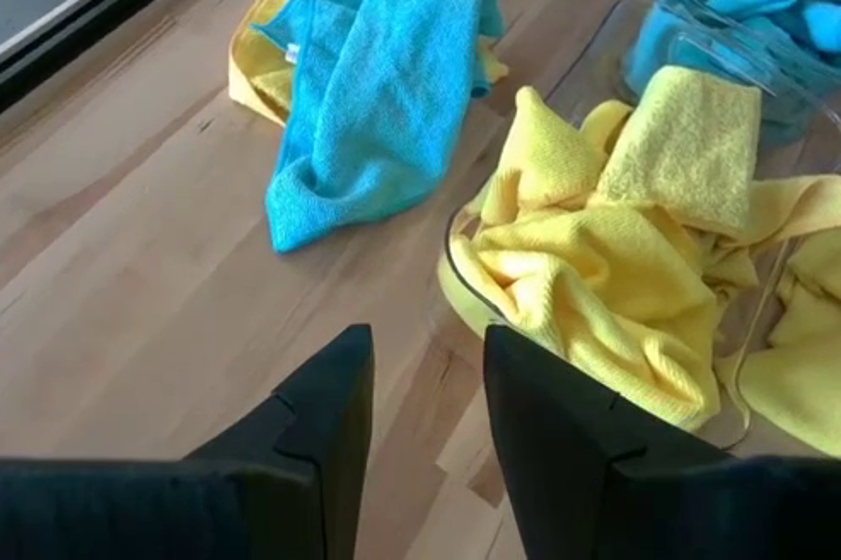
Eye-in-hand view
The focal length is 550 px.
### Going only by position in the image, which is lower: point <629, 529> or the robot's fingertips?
Point <629, 529> is lower in the image.

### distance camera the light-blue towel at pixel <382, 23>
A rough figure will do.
Depth: 39cm.

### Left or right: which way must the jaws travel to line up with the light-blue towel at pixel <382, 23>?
It's left for the light-blue towel at pixel <382, 23>.

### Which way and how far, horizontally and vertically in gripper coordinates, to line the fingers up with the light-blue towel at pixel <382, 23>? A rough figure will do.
Go 1cm left and 8cm up.

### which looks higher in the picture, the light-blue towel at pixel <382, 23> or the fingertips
The light-blue towel at pixel <382, 23> is higher in the picture.

